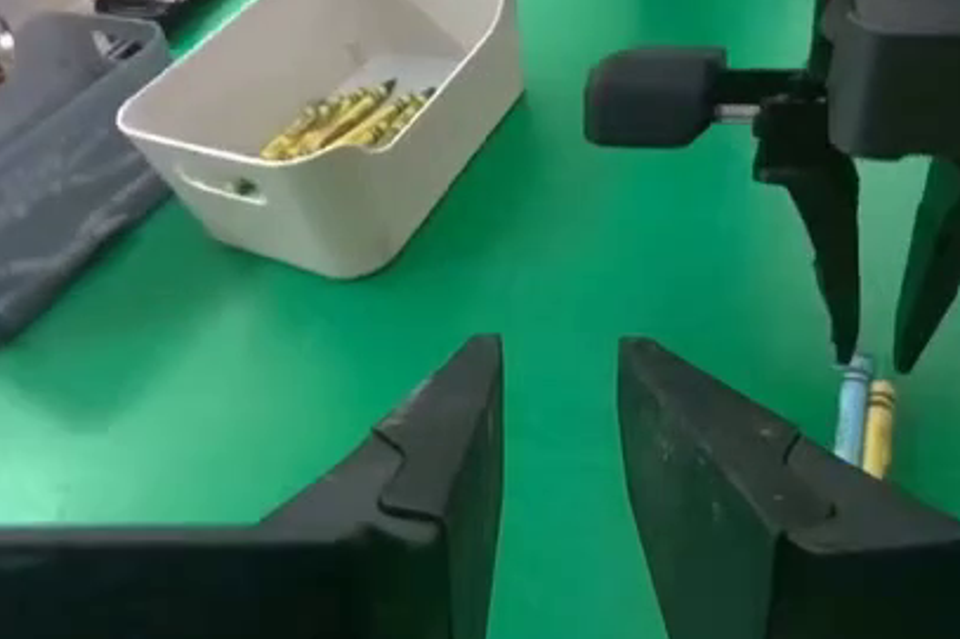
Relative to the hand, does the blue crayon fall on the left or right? right
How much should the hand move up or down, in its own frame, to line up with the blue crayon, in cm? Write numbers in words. eight centimetres down
